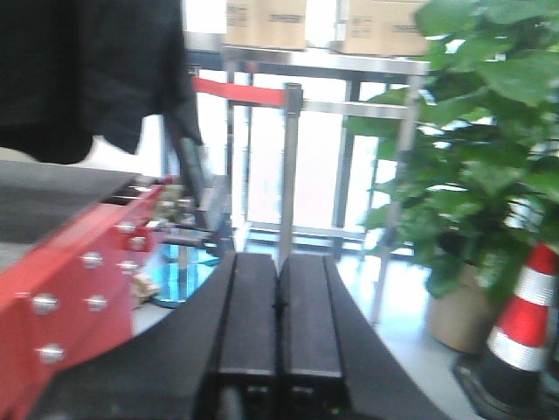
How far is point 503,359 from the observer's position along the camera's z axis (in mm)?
1232

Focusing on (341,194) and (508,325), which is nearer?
(508,325)

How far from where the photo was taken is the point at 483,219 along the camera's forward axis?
4.382 feet

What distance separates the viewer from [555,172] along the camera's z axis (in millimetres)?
1097

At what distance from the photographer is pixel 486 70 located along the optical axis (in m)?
1.051

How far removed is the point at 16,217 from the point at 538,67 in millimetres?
1108

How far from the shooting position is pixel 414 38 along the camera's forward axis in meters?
1.281

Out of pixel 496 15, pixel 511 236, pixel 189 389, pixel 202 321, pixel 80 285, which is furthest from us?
pixel 511 236

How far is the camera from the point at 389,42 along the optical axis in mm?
1291

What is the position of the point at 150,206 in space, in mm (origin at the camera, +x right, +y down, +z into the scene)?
(-165, 22, 600)

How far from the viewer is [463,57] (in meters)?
1.127

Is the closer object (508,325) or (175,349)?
(175,349)

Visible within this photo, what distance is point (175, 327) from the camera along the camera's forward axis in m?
0.082

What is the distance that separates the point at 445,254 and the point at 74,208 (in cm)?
119.3

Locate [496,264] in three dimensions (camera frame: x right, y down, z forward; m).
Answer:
(0.663, 0.217, 1.256)

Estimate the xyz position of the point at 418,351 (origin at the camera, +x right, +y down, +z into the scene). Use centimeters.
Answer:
(51.2, 55.0, 147.2)

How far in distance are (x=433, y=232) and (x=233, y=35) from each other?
821 millimetres

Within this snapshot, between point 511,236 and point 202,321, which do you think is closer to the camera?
point 202,321

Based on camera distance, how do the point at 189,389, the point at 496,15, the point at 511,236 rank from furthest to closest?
the point at 511,236 > the point at 496,15 > the point at 189,389

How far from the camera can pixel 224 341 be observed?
0.081 metres

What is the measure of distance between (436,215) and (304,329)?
1.234 m

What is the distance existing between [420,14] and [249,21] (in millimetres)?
480

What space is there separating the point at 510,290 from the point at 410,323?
484mm
